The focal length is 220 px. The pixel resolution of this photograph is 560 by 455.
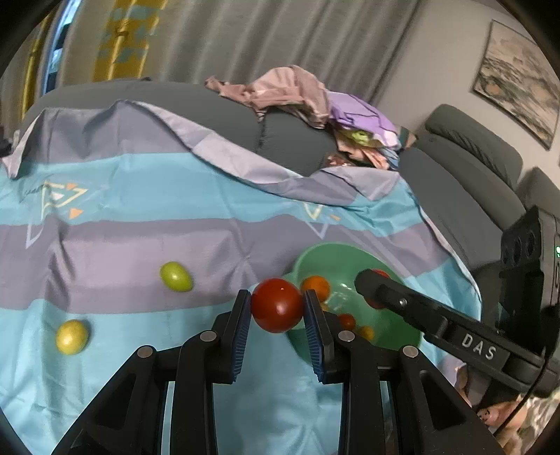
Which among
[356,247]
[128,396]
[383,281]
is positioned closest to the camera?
[128,396]

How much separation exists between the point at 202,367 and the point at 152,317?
0.20 metres

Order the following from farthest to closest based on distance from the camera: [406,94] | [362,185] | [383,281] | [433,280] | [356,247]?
[406,94] > [362,185] > [433,280] > [356,247] > [383,281]

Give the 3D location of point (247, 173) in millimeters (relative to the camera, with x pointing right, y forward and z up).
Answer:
(-76, 514, 164)

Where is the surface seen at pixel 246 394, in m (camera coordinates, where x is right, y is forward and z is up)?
(-0.032, 0.174, -0.155)

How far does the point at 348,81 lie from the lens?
3.323 ft

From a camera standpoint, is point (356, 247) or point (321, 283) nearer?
point (321, 283)

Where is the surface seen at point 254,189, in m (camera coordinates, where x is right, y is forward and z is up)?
(-0.057, 0.502, 0.120)

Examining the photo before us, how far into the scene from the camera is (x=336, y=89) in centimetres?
103.7

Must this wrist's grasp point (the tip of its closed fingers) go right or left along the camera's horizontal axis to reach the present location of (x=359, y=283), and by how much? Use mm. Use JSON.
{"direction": "right", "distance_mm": 55}

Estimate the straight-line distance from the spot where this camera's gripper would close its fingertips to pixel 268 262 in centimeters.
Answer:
19.1

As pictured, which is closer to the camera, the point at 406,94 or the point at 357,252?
the point at 357,252

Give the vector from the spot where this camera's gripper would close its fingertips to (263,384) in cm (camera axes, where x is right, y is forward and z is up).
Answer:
(-1.5, 5.6, -11.4)

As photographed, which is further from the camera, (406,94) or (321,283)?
(406,94)

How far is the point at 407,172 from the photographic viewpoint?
0.72 m

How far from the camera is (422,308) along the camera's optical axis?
93 mm

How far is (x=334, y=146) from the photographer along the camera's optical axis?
0.67m

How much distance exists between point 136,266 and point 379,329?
37.4 cm

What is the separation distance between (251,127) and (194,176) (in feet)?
0.74

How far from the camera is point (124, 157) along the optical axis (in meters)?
0.39

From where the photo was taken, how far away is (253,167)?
519mm

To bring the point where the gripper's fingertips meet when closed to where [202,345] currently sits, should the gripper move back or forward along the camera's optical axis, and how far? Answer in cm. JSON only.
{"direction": "back", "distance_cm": 5.8}

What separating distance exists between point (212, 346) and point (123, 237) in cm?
25.6

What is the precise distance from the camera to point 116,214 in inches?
11.40

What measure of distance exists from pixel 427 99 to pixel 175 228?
56.13 inches

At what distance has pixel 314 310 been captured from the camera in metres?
0.10

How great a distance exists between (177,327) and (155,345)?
37mm
